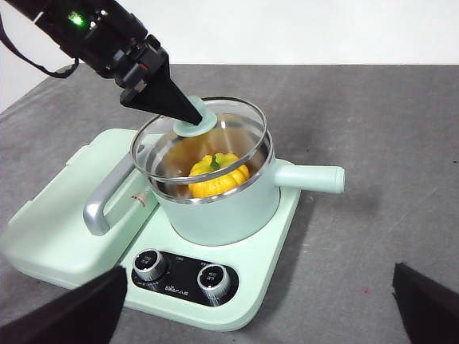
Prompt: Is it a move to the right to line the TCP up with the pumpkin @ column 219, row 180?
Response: no

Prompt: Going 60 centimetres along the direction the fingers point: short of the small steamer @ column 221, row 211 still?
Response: no

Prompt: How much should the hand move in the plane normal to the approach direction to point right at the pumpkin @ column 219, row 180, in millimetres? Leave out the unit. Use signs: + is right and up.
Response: (-44, -60)

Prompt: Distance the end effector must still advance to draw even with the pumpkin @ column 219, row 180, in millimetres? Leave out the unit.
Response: 265

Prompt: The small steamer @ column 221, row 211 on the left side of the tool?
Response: yes

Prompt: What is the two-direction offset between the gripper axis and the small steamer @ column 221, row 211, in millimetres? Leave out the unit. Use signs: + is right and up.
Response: (-43, -95)

